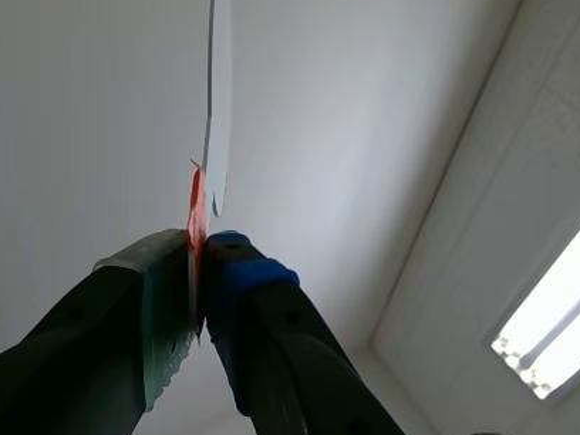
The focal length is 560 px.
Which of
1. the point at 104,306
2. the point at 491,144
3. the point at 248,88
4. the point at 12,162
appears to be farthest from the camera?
the point at 491,144

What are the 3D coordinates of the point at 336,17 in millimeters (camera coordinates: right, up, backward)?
(97, 427, -1210)

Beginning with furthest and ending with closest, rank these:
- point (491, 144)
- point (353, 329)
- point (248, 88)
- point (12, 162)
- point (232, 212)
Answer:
point (353, 329) → point (491, 144) → point (232, 212) → point (248, 88) → point (12, 162)

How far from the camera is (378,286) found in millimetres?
2238

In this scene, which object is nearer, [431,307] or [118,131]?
[118,131]

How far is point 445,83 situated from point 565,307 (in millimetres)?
726

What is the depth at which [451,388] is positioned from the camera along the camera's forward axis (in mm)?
2196

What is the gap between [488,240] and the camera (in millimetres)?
1815

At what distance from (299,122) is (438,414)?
1537 mm

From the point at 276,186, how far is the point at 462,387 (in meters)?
1.198

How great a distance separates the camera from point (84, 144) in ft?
3.505

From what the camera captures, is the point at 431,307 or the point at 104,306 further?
the point at 431,307

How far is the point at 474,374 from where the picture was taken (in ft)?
6.739

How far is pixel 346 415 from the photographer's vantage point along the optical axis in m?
0.069

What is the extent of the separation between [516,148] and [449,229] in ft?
1.354

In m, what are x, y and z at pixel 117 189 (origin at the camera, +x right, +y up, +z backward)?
(-0.376, 0.060, -1.191)

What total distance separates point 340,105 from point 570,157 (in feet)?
2.032

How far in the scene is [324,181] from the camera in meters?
1.581

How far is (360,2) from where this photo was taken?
3.999ft

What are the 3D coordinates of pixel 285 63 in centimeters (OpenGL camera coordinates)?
(-1.2, 33.3, -121.6)

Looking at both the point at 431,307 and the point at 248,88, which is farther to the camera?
the point at 431,307

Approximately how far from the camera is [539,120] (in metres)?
1.536

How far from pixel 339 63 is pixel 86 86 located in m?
0.585
